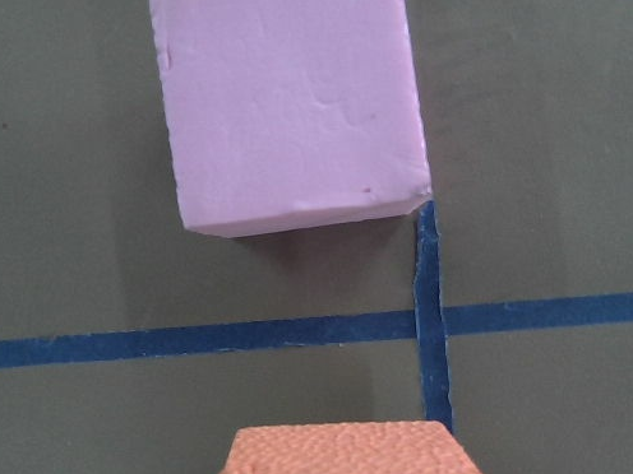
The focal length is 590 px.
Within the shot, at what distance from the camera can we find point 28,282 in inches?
8.15

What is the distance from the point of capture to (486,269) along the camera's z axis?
0.201 m

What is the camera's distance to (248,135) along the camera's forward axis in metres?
0.146

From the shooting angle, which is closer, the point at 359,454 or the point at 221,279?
the point at 359,454

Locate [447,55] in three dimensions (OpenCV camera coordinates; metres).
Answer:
(0.044, -0.062, 0.206)

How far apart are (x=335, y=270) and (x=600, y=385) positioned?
97 millimetres

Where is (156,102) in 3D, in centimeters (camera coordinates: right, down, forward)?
(-5.6, -4.7, 20.9)

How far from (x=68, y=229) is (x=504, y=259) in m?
0.151

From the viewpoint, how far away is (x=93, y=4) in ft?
0.693

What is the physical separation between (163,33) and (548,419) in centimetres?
16.9

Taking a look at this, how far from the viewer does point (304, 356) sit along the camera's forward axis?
0.662ft

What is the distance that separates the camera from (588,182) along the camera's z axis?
0.202 m

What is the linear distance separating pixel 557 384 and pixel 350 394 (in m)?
0.070

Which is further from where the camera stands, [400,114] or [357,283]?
[357,283]

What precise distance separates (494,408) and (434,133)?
0.315 feet

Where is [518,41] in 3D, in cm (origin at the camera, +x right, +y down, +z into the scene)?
(6.8, -6.6, 20.5)

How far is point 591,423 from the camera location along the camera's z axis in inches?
7.78

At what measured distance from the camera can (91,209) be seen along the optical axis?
0.680ft

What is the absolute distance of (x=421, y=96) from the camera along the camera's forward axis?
8.08 inches

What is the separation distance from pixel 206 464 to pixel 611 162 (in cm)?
17.3
